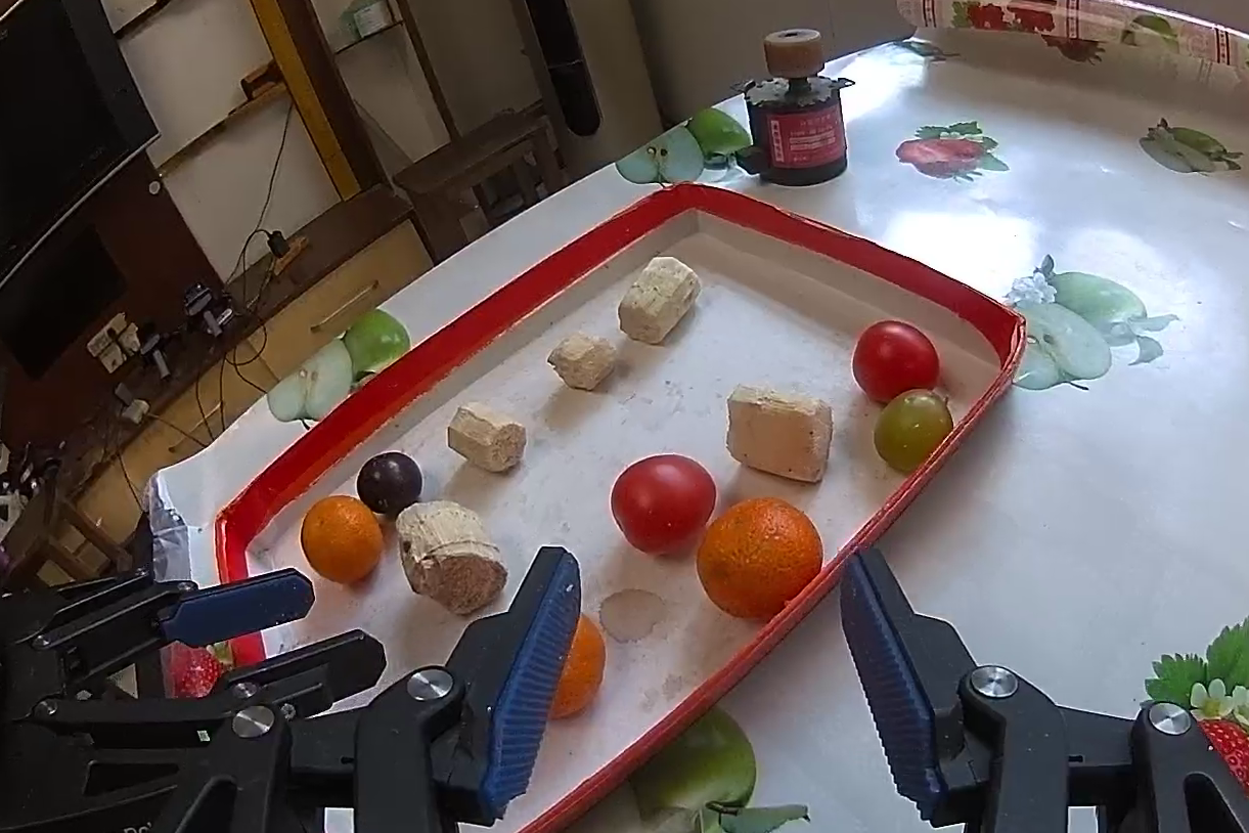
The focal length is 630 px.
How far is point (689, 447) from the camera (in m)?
0.239
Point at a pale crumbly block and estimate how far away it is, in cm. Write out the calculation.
Position in the image: (777, 431)
Edges: (728, 424), (830, 443)
Size in pixels = √((830 - 728)² + (443 - 424)²) = 104 px
Real size ≈ 3.5 cm
Depth = focal length × real size / size in pixels = 630 × 3.5 / 104 = 21.2 cm
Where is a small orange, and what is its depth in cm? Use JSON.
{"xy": [340, 537], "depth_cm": 20.6}
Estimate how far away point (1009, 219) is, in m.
0.305
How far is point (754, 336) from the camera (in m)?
0.274
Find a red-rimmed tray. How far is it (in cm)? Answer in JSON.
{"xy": [789, 289], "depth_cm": 29.2}
